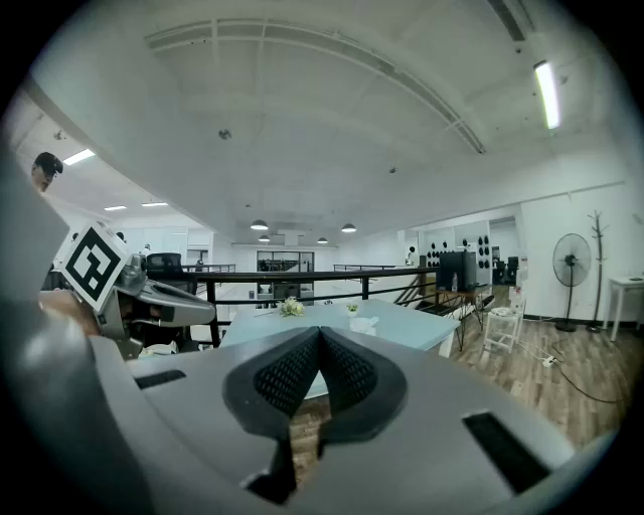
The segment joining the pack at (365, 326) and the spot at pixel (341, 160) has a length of 3.56 m.
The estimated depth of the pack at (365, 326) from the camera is 0.65 m.
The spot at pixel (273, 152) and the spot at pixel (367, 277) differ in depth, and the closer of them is the spot at pixel (367, 277).
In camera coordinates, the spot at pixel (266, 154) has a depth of 2.82 m.
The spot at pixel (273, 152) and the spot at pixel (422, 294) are 5.06 m apart.
